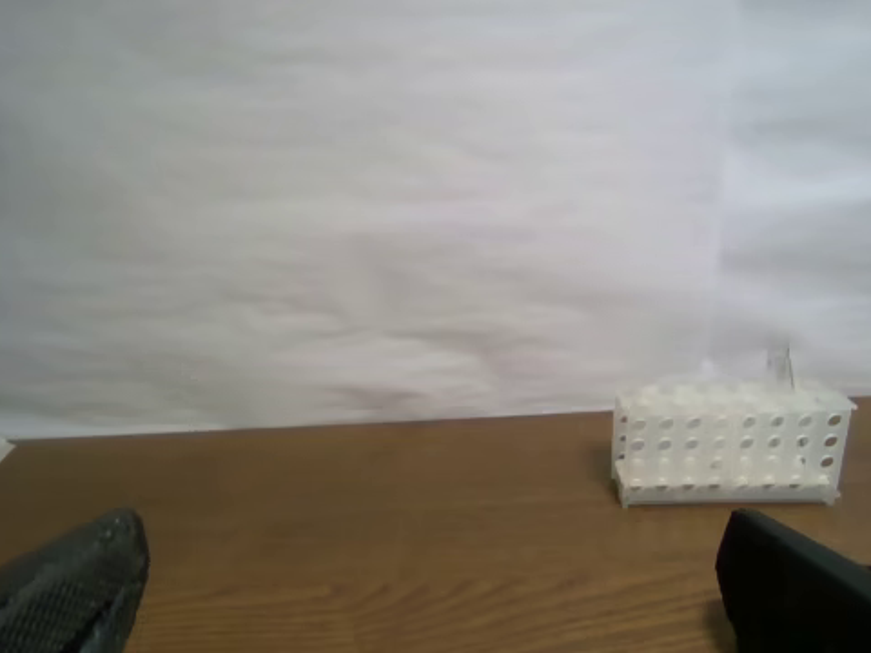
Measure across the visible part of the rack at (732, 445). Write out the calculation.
Physical size ~ 18.5 cm
Edges: (611, 445), (844, 441)
Apparent size = sqrt((844 - 611)**2 + (445 - 441)**2) = 233 px
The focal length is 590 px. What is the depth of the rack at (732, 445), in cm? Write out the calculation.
Depth = focal length * physical size / apparent size = 590 * 18.5 / 233 = 46.8 cm
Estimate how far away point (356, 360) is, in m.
0.675
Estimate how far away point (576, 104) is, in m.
0.585
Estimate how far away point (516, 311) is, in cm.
65.1
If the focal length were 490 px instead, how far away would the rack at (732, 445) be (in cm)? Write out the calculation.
Depth = focal length * physical size / apparent size = 490 * 18.5 / 233 = 38.9 cm
